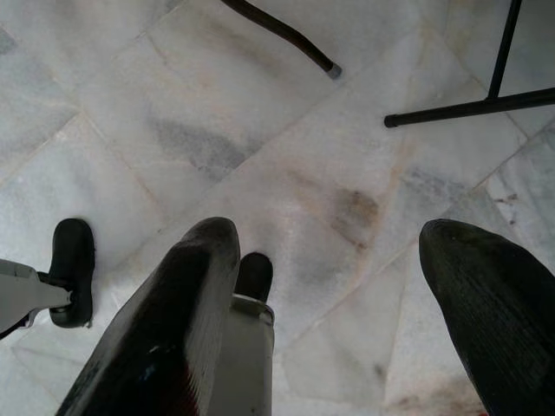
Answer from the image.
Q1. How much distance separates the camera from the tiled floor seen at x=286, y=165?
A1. 25.5 in

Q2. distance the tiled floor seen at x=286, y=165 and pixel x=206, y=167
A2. 5.8 in

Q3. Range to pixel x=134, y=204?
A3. 25.3 in

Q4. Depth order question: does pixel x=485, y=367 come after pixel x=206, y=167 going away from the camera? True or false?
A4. false

